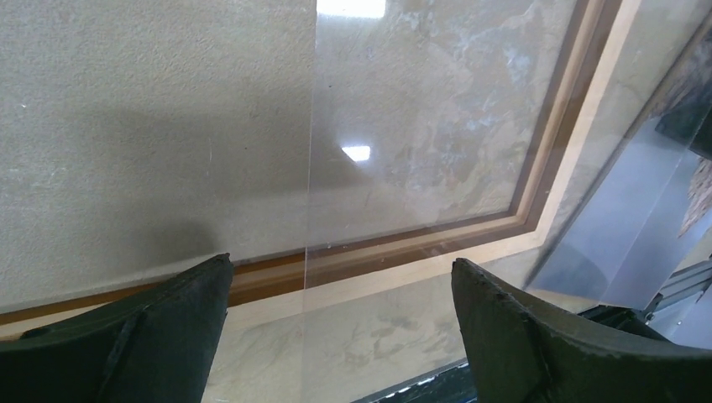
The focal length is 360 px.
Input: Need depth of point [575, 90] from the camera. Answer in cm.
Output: 19.5
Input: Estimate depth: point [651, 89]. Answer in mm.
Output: 249
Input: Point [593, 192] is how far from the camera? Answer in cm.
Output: 27.4
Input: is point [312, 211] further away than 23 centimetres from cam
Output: no
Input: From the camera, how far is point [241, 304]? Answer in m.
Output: 0.161
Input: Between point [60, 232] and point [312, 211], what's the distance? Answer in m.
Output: 0.094
